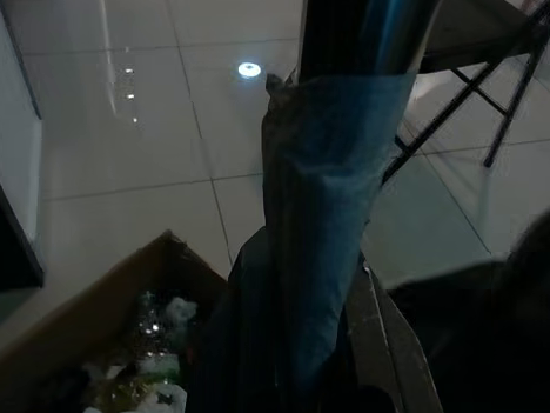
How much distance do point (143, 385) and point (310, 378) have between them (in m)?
0.635

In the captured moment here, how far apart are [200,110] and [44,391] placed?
738 millimetres

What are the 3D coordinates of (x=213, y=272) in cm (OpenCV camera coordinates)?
(-8.6, 9.1, 65.4)

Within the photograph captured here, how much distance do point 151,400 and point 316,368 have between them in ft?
2.067

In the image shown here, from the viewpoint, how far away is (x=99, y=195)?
38.00 inches

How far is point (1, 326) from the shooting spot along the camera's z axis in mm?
791

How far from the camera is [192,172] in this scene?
1.050 metres

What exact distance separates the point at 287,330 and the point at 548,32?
99.1 cm

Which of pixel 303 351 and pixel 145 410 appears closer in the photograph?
pixel 303 351

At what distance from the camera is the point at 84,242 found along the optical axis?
0.891 metres

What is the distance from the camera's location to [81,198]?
952mm

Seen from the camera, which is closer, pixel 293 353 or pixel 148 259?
pixel 293 353

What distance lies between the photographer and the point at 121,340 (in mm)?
709

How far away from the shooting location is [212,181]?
1.042 meters

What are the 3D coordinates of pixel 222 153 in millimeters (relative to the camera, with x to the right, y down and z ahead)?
(-123, -123, 1101)

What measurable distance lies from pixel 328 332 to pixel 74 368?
710 mm

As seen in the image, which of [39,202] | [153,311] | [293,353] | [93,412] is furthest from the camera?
[39,202]

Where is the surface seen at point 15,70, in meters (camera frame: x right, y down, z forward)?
(-0.486, -0.255, 0.865)

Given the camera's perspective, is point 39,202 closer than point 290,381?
No

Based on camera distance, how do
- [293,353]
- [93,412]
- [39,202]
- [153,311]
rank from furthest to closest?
[39,202] → [153,311] → [93,412] → [293,353]

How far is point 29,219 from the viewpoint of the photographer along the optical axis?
0.810 m

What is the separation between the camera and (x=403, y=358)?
0.225ft

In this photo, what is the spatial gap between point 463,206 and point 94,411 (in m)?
0.860
